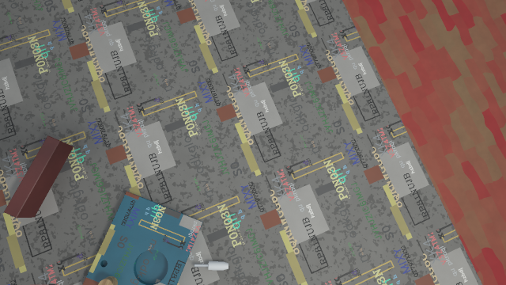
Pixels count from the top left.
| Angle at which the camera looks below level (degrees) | 78 |
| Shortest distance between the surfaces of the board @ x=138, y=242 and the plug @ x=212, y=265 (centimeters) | 1.0 |
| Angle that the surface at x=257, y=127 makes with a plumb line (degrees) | 90 |
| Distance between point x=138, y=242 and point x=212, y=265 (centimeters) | 9.5 |
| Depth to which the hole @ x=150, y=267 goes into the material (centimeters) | 1.1 |
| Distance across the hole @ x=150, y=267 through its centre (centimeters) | 4.1 |
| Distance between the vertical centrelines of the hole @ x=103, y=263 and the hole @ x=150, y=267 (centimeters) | 5.7 |
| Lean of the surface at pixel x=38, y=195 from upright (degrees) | 0 |
